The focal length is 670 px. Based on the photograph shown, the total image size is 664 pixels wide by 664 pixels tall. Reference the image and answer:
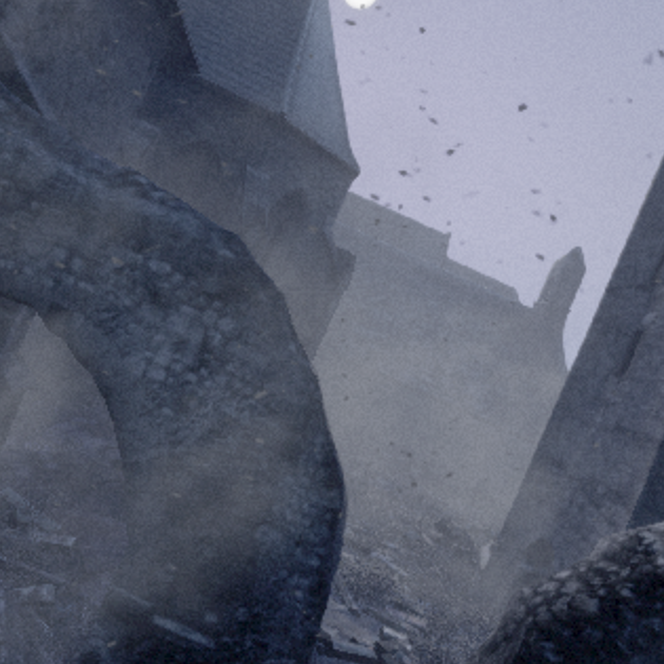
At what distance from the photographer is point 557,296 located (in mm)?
36400

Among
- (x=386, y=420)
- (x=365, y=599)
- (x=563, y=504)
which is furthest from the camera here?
(x=386, y=420)

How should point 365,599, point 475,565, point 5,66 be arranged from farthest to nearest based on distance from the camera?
point 475,565
point 365,599
point 5,66

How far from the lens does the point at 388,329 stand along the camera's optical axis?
3166cm

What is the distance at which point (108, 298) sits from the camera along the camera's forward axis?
14.5 feet

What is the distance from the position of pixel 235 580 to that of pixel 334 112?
557 inches

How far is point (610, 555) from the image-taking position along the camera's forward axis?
161 inches

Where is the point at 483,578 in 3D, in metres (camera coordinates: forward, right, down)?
(12.95, 2.80, 4.59)

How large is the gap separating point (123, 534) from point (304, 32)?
12964 millimetres

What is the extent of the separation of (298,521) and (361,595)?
685 centimetres

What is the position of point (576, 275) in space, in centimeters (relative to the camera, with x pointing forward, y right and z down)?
(3647, 1293, -310)

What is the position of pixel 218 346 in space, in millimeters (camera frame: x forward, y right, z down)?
(4452, -764, 91)

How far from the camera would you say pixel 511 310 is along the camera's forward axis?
3628 cm

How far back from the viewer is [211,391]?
4.45 m

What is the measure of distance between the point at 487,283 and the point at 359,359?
2243cm

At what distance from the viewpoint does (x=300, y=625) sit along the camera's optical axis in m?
4.46

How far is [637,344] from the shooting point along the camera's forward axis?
11.3 metres

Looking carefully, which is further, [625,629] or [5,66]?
[5,66]

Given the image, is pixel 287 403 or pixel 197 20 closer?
pixel 287 403

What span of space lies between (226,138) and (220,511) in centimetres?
1186

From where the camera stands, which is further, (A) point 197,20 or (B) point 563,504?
(A) point 197,20

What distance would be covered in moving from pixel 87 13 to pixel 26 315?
443cm

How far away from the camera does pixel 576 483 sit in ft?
37.1
